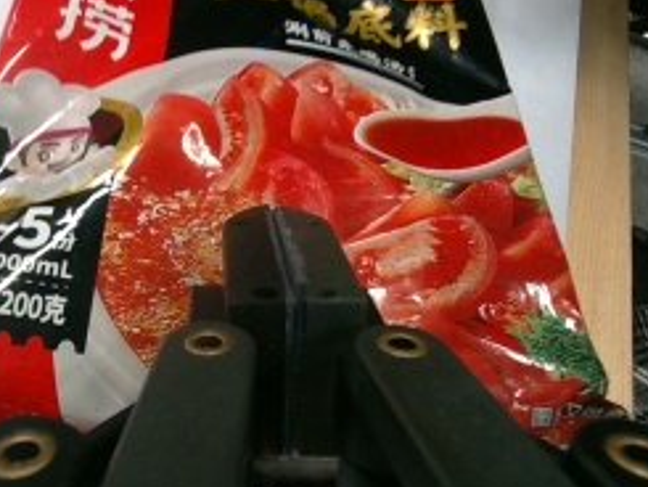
<question>How far apart are the spot at pixel 191,75 and the pouch at 294,152 in real space, point to point, in centimetres? Digits only.</question>
<answer>3</answer>
<question>Estimate the camera's range to the pouch at 294,152. [centimetres] Digits only.</question>
<answer>13</answer>
<question>Need depth of the spot at pixel 527,35 from the camera. [centimetres] Digits only.</question>
<answer>25</answer>
